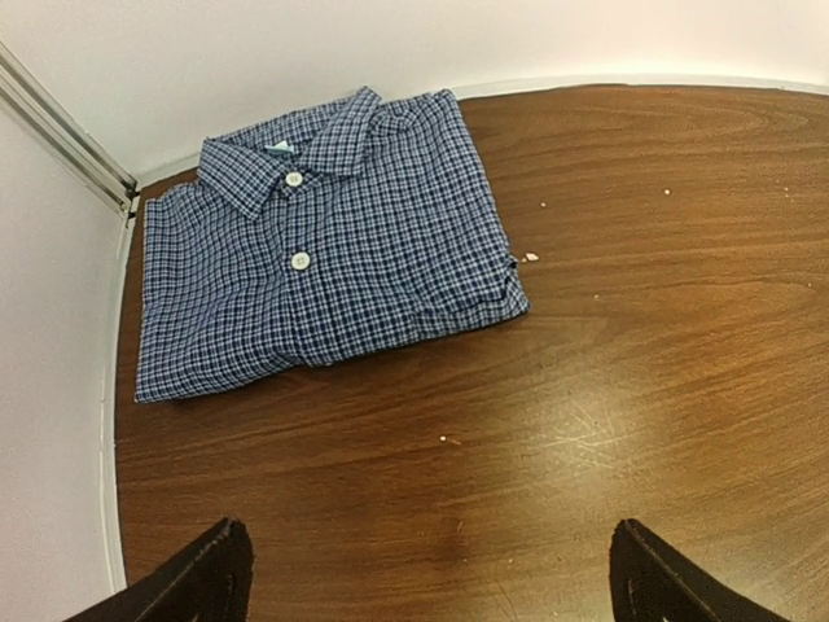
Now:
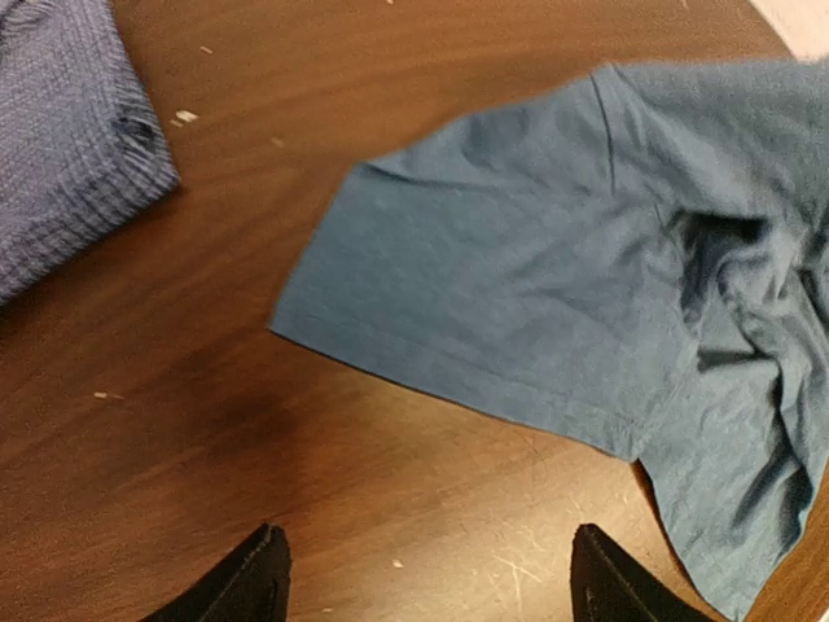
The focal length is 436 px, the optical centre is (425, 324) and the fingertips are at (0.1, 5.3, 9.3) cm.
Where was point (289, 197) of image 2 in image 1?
[606, 339]
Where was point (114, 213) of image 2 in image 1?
[486, 318]
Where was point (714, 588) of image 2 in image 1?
out of view
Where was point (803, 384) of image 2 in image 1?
out of view
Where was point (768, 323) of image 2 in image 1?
out of view
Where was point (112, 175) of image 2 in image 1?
[496, 296]
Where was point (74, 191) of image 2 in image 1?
[465, 297]
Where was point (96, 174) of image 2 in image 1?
[487, 292]
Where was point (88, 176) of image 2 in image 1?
[481, 292]
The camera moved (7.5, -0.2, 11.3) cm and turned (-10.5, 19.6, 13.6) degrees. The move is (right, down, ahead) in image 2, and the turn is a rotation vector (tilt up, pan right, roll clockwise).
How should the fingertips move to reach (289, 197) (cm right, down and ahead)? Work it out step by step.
In image 1: (606, 339)
Lens distortion: too large to triangulate
Depth ≈ 18.6 cm
Right of the camera ≈ -6.2 cm
Down from the camera ≈ -5.7 cm
Offset = (right, down, depth) − fingertips = (-6.2, -5.7, 18.6) − (0.1, 5.3, 9.3) = (-6.3, -11.0, 9.3) cm
Between the fingers? no
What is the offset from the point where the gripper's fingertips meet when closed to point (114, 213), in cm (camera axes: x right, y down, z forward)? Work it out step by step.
In image 1: (486, 318)
Lens distortion: too large to triangulate
Depth ≈ 15.6 cm
Right of the camera ≈ -13.8 cm
Down from the camera ≈ -4.9 cm
Offset = (right, down, depth) − fingertips = (-13.8, -4.9, 15.6) − (0.1, 5.3, 9.3) = (-13.9, -10.2, 6.3) cm
Between the fingers? no
